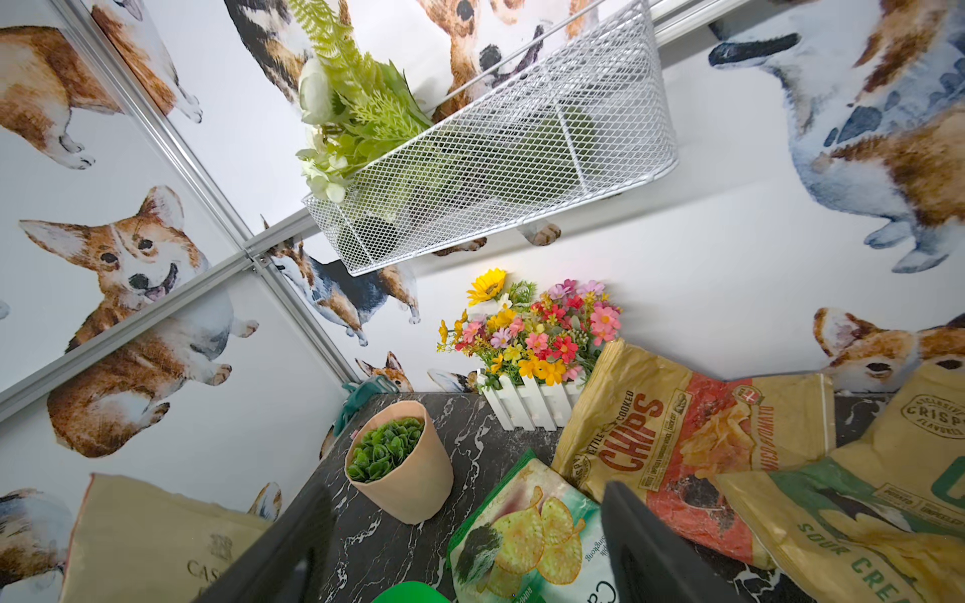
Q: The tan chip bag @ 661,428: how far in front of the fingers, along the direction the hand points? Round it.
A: 27 centimeters ahead.
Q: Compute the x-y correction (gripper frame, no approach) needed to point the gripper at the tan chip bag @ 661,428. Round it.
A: It's 25 centimeters to the right and 24 centimeters down.
